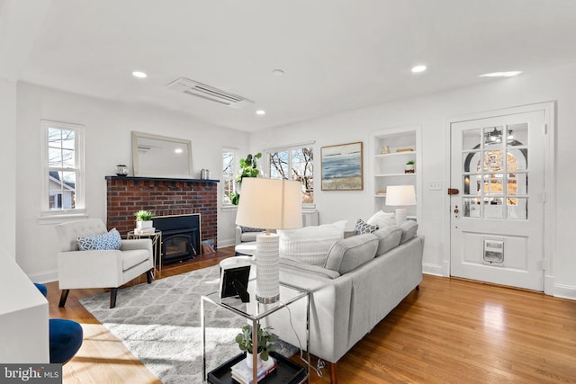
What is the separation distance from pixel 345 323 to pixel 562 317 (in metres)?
2.35

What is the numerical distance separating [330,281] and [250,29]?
2.10 meters

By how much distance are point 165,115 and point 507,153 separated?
5.07 meters

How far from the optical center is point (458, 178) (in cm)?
365

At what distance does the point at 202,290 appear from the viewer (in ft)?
10.5

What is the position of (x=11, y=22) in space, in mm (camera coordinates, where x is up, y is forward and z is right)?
(1143, 1853, -1860)

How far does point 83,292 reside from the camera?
311 cm

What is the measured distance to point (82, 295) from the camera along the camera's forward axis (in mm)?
3025

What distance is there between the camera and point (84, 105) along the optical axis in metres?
3.88

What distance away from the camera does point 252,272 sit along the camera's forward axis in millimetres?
2043

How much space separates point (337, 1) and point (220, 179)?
4222 millimetres

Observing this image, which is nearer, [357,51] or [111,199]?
[357,51]

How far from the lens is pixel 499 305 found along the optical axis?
2793 mm

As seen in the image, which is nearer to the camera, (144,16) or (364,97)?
(144,16)

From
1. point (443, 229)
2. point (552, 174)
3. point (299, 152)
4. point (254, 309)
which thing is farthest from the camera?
point (299, 152)

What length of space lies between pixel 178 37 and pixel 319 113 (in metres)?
2.85

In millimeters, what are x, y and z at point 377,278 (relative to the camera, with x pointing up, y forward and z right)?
(-645, 2057, 668)

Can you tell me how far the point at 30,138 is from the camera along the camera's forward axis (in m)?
3.45

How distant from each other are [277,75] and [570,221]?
3.61 metres

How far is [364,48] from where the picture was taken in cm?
262

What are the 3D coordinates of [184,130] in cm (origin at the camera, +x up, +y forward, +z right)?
(112, 505, -189)

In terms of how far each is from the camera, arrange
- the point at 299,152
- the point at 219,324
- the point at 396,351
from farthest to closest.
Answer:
the point at 299,152, the point at 219,324, the point at 396,351

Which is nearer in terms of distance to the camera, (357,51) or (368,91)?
(357,51)
